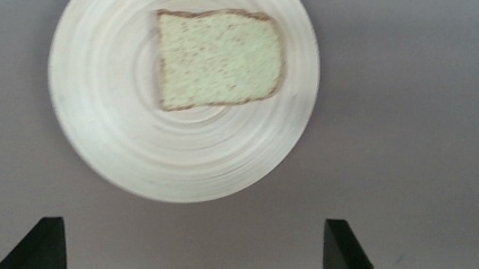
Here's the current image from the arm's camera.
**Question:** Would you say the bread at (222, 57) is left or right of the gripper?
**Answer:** Confirmed: right.

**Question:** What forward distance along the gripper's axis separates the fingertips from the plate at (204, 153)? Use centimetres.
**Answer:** That'd be 36.9 centimetres.

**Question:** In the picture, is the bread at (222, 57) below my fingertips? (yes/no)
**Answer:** No.

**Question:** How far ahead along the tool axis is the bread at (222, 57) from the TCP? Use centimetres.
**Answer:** Around 34.7 centimetres forward.

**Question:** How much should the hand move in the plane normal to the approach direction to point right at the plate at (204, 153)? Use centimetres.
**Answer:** It's 1.2 centimetres left and 6.1 centimetres down in the gripper's frame.

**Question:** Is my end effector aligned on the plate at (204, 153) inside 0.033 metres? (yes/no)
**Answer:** no

